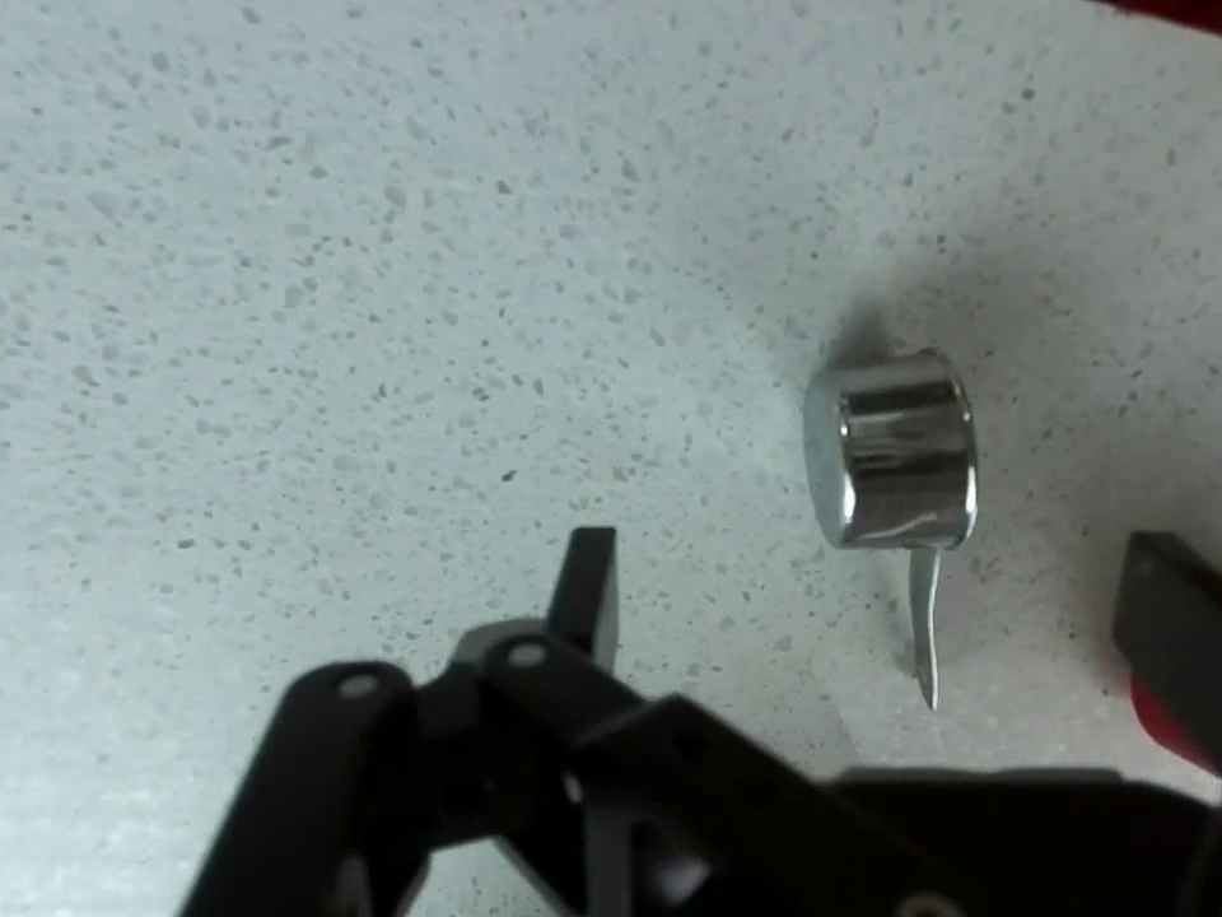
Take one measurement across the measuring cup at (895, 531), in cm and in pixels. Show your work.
Actual size ~ 3.8 cm
Edge pixels: (825, 538), (974, 524)
Size in the image = sqrt((974 - 825)**2 + (538 - 524)**2) = 150 px
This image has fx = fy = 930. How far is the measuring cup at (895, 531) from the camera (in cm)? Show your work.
Depth = focal length * actual size / size in the image = 930 * 3.8 / 150 = 23.6 cm
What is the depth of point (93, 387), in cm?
22.1
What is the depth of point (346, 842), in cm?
8.4
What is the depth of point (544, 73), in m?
0.220
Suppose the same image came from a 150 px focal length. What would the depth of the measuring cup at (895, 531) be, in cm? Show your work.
Depth = focal length * actual size / size in the image = 150 * 3.8 / 150 = 3.8 cm
